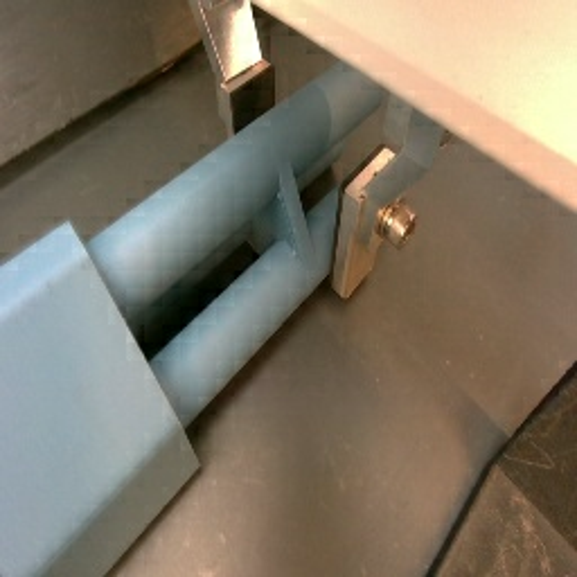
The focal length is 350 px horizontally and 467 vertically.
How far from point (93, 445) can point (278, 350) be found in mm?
67

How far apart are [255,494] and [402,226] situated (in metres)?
0.081

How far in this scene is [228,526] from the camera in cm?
10.9

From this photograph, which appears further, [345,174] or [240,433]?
[345,174]

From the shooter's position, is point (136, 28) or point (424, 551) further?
point (136, 28)

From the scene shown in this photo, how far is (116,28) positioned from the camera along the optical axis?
0.582ft

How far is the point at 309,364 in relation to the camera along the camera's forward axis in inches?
5.14

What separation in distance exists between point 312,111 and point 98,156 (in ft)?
0.387

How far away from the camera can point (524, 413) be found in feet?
0.402

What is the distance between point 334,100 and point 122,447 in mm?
108

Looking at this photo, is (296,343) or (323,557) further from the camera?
(296,343)

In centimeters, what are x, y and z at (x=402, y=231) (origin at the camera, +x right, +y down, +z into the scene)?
(3.9, -1.4, 11.4)

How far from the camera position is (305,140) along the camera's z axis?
0.380 feet

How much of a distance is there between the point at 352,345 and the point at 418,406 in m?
0.028

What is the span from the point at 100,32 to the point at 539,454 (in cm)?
22.5

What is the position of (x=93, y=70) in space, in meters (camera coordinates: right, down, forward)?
(-0.095, -0.082, 0.175)

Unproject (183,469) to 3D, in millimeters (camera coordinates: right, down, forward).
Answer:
(-30, 42, 107)

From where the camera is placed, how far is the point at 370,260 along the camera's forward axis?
13.8 cm

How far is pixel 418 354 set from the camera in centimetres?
13.2

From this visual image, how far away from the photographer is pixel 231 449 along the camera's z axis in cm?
11.9

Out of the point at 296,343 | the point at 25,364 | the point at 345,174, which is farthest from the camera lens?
the point at 345,174

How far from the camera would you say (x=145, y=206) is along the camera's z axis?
0.101 m

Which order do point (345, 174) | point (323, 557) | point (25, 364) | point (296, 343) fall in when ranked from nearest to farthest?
point (25, 364)
point (323, 557)
point (296, 343)
point (345, 174)
